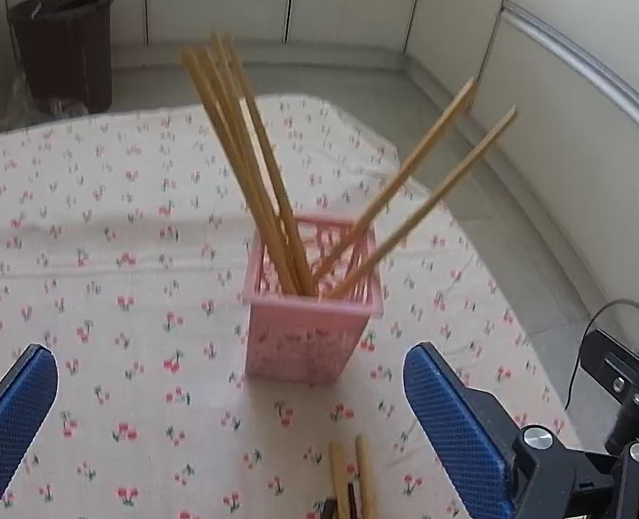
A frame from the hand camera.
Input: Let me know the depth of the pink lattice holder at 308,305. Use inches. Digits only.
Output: 9.1
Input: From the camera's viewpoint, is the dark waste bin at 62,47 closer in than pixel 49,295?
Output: Nope.
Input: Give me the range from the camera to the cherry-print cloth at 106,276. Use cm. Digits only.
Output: 33.2
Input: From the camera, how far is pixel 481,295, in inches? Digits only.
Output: 15.8
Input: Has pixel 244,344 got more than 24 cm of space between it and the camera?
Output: Yep.
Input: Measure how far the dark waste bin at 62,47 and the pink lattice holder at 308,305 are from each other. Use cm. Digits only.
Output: 85.1
